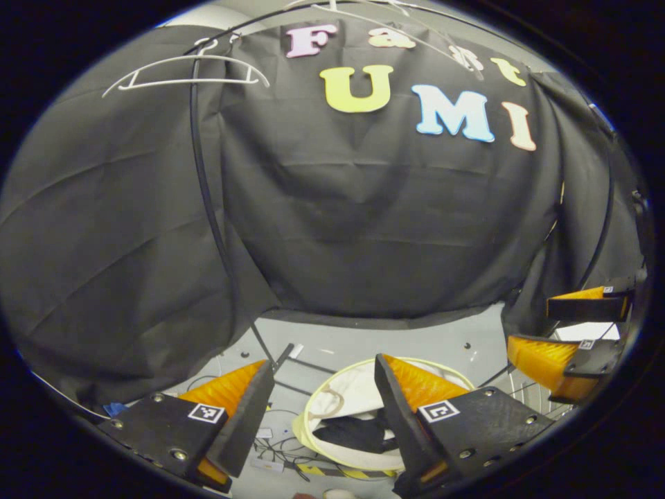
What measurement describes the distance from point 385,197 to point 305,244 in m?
0.445

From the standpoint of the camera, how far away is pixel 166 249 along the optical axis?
28.71 inches

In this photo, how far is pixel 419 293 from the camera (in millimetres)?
1101

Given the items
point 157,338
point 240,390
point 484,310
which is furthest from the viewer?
point 484,310

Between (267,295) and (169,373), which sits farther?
(267,295)

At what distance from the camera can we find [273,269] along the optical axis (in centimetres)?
118.5

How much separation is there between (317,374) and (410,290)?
27.66 inches

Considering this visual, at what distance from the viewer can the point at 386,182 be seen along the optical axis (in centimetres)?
83.2

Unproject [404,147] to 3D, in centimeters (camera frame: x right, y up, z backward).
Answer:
(28.4, 44.9, -74.8)

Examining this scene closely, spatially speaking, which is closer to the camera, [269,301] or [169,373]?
[169,373]

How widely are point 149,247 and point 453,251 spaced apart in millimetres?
1310

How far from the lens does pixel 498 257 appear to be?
2.944ft

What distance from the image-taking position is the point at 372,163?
0.802 metres

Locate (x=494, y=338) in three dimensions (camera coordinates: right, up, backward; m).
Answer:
(0.956, -0.578, -0.933)

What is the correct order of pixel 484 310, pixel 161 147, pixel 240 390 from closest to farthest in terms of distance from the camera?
pixel 240 390
pixel 161 147
pixel 484 310

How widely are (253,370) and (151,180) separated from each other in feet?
2.929

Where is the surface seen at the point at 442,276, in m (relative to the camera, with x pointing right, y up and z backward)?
(0.554, -0.150, -1.014)

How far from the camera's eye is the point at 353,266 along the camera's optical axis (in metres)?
1.074

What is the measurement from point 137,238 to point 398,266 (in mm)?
1151

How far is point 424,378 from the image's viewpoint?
10.4cm

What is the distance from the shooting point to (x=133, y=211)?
0.564 m

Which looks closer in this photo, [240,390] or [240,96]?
[240,390]

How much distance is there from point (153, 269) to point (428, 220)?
3.860 feet
